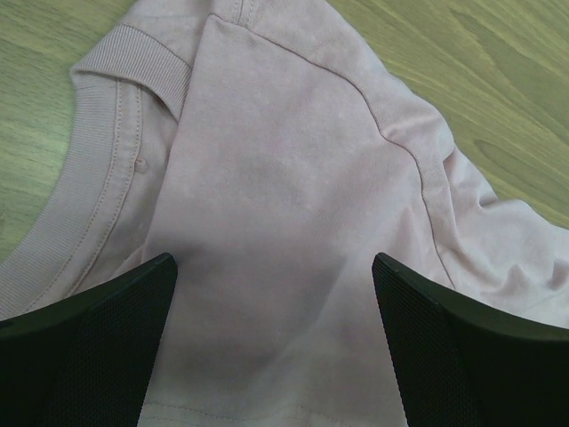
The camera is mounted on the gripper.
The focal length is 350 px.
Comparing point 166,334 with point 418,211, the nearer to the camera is point 166,334.
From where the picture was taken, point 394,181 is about 19.2 cm away.
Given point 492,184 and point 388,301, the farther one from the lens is point 492,184.
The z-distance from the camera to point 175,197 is 15.2 cm.
